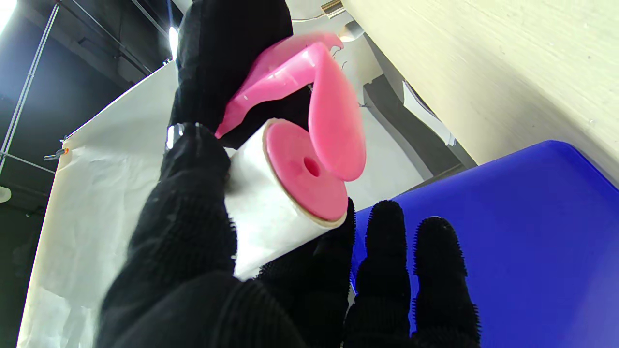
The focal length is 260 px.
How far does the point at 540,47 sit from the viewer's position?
23.2 cm

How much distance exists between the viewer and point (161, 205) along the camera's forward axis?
0.068m

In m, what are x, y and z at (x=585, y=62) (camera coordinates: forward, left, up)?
(0.199, -0.219, 0.092)

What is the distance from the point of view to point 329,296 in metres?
0.119

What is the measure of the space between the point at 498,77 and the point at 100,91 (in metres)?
4.179

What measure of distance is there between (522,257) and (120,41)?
528.5 cm

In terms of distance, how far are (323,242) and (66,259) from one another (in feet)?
3.097

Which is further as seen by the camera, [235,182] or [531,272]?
[531,272]

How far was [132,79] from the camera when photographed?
394.2cm

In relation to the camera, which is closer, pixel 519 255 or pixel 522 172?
pixel 519 255

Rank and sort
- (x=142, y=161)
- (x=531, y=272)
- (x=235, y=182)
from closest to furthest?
(x=235, y=182)
(x=531, y=272)
(x=142, y=161)

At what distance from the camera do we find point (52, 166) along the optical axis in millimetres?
2411

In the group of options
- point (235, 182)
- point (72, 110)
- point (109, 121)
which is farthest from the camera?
point (72, 110)

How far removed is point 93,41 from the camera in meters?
3.468

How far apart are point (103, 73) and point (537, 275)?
4545mm

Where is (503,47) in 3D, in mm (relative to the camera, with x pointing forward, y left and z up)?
(272, -210, 140)

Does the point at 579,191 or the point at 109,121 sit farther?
the point at 109,121

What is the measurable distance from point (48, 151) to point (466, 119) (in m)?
3.289

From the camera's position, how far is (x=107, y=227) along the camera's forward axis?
0.753m

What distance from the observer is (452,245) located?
115mm

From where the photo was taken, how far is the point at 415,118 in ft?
2.202

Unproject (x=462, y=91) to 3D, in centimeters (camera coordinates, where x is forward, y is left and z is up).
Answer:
(38.8, -23.6, 13.2)

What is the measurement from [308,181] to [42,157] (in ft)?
10.652
